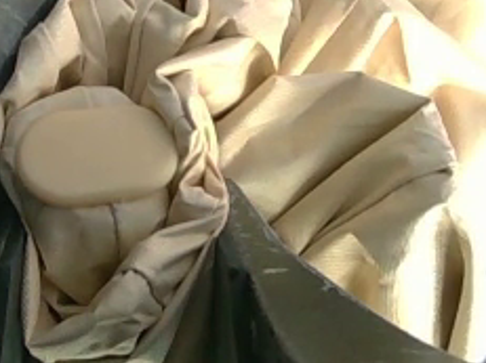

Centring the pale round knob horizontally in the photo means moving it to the right.
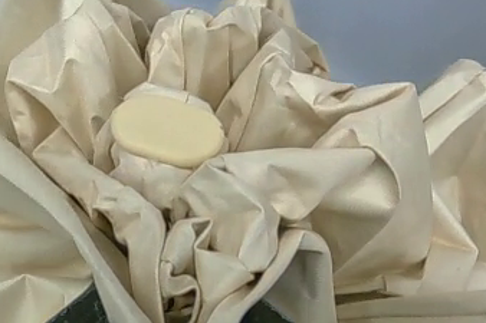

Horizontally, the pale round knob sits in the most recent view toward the left.
